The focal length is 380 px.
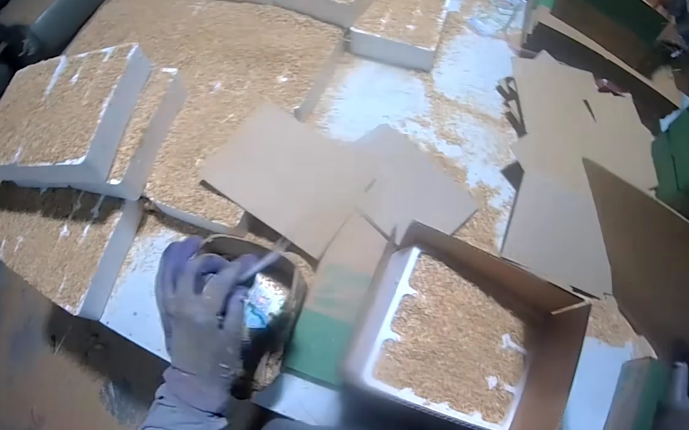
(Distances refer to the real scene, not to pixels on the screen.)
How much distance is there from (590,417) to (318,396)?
19.77 inches

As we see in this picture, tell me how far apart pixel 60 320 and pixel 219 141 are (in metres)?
1.335

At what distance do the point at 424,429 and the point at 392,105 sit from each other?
606 millimetres

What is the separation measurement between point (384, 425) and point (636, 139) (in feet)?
2.768

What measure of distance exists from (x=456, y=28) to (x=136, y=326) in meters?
0.980

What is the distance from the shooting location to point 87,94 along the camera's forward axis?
0.505 metres

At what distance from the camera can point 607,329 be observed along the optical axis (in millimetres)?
587

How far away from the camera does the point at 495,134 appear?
739 mm

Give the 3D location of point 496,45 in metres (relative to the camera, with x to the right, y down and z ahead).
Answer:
(0.381, -0.448, 0.852)

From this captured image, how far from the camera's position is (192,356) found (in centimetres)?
29.2

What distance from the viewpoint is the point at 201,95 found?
674 mm

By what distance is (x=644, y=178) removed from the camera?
0.698 m

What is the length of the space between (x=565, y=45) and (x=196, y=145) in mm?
850

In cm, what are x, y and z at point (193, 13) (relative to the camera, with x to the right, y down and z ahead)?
(-36.1, -49.2, 76.8)

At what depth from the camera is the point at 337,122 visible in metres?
0.734

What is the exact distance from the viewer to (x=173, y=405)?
29.2cm

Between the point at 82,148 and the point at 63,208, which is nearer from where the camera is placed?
the point at 82,148

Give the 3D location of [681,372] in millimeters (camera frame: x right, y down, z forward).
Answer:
(308, 133, 218)

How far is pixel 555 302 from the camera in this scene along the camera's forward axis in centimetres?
48.5
